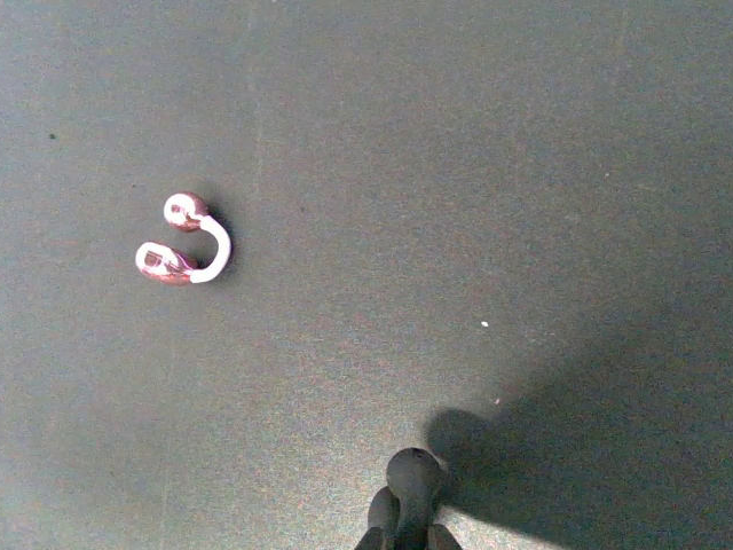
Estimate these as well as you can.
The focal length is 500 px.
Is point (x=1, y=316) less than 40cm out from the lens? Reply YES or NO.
YES
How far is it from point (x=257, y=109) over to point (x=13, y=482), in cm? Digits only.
18.1
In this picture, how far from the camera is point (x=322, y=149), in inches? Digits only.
5.6
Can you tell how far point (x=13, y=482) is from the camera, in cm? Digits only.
20.6
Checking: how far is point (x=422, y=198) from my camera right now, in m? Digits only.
0.127
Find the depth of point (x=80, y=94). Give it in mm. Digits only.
197
